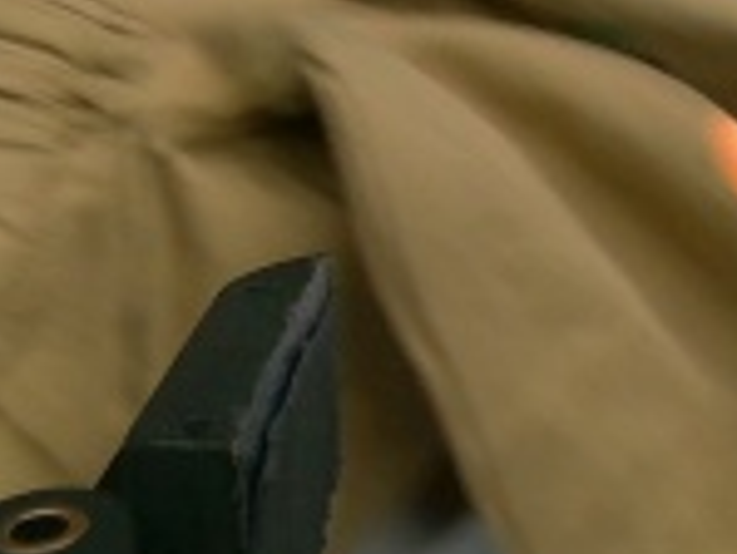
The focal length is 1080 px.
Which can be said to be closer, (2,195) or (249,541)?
(249,541)

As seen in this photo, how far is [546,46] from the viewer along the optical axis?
211 mm

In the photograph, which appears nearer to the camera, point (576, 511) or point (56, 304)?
point (576, 511)

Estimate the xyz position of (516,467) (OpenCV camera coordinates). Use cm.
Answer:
(2.3, 2.9, 16.5)

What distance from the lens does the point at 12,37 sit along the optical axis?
0.237 metres

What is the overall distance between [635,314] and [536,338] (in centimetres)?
2.0

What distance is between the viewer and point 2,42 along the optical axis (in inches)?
9.32

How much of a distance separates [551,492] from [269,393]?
0.316ft

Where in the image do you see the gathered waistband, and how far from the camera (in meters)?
[32,71], 0.231 meters

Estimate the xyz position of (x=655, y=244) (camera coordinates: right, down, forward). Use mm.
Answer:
(54, -6, 198)

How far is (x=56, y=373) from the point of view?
19.2 centimetres

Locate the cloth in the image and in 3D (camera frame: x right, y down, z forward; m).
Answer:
(551, 348), at (0.030, 0.012, 0.172)

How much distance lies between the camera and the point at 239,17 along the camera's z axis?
24.5cm

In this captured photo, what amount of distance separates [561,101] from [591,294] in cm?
4.5

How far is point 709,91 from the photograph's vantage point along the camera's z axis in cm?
23.6

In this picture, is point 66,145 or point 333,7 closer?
point 66,145

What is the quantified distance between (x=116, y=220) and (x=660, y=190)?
0.335ft

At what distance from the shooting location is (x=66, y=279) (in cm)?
20.1

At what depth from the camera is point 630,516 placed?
168 millimetres
